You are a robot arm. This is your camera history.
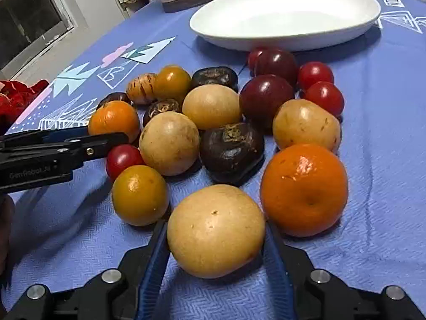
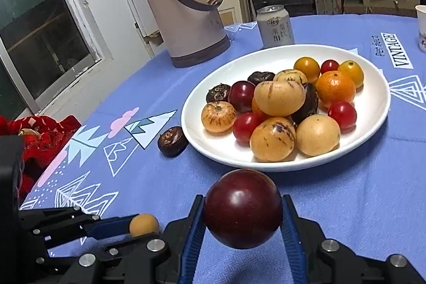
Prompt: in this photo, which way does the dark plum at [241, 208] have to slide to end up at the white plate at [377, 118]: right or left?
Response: right

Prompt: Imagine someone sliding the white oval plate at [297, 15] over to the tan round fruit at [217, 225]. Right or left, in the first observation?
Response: left

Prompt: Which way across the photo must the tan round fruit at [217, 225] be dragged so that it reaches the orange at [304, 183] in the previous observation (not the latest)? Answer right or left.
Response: right

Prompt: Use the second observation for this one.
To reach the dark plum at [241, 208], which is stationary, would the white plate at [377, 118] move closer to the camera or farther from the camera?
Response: closer

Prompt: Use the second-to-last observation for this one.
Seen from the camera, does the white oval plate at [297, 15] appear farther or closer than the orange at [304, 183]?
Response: farther

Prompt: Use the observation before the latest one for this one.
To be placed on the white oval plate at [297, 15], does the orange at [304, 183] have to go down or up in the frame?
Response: up

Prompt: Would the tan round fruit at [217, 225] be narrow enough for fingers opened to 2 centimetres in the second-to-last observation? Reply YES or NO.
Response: NO

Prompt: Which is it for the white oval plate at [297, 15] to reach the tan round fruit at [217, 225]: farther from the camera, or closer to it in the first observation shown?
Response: closer

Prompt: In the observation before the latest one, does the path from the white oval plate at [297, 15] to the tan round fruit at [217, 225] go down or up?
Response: down

